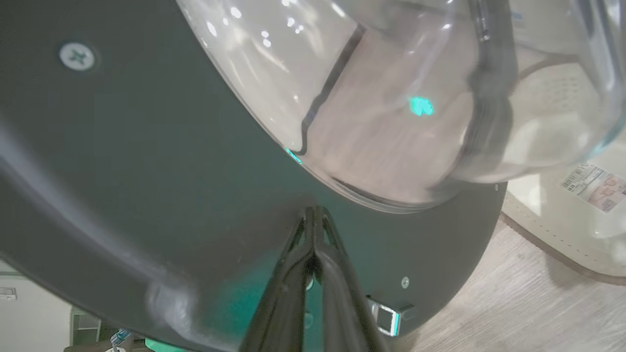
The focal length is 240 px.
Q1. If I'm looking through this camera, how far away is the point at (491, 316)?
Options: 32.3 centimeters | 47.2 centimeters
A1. 47.2 centimeters

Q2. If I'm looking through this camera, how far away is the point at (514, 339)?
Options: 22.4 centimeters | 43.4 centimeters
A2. 43.4 centimeters

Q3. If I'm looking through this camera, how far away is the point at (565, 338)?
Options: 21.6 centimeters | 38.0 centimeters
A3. 38.0 centimeters

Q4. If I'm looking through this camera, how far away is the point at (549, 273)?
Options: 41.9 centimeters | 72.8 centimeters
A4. 41.9 centimeters

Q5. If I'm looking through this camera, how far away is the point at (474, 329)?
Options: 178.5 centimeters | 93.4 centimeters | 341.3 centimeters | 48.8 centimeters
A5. 48.8 centimeters

